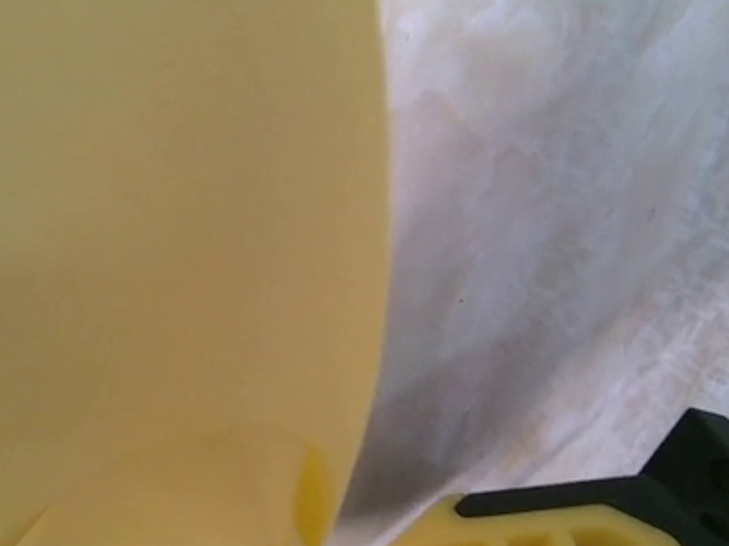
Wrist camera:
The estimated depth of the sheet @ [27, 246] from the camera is 7.7 centimetres.
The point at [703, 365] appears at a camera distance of 36.7 centimetres.
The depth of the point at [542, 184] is 16.8 centimetres.
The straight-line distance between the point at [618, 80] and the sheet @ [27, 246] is 14.4 centimetres.
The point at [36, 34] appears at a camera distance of 7.1 centimetres.
